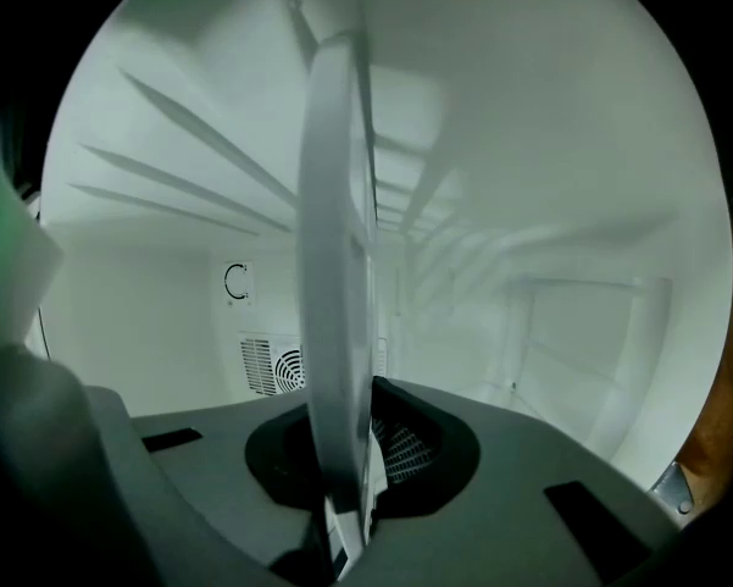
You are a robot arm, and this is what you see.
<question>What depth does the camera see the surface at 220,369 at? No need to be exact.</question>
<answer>9 in.</answer>
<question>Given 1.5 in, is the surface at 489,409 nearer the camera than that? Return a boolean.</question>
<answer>False</answer>
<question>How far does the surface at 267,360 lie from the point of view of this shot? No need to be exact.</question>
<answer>8 in.</answer>
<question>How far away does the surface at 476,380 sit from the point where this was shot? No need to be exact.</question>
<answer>8 in.</answer>
